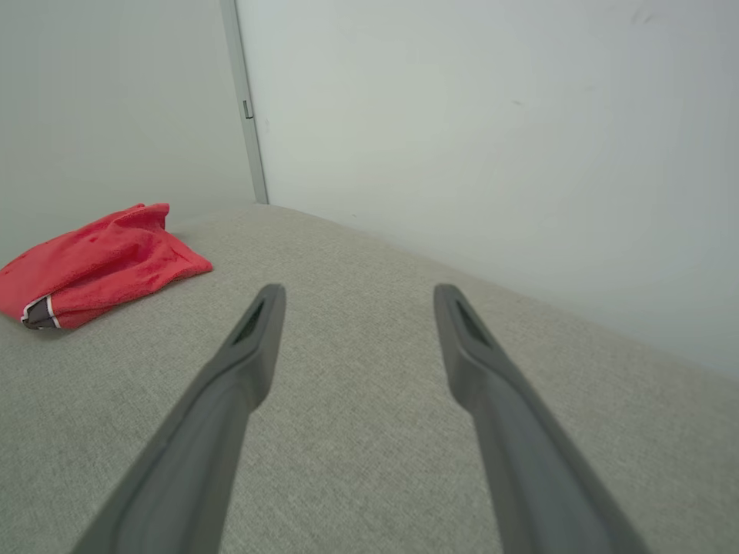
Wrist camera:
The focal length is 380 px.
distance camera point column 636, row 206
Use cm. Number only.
42.1
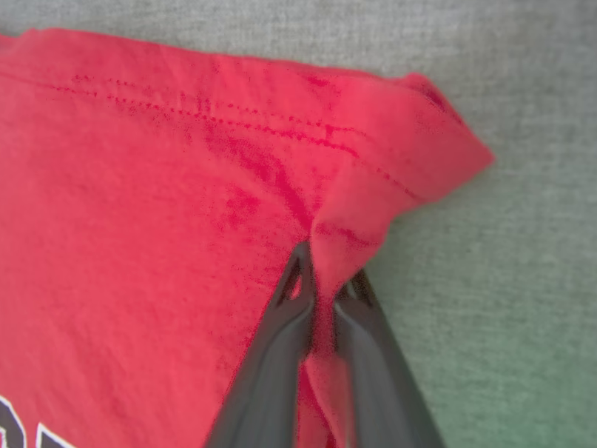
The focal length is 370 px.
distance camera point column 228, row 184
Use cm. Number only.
10.3
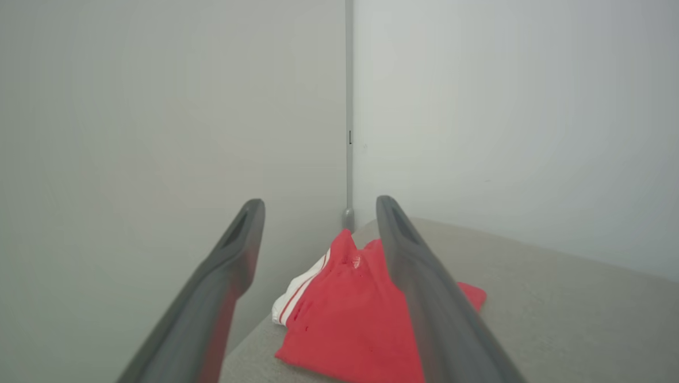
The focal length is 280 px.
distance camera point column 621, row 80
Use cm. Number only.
45.5
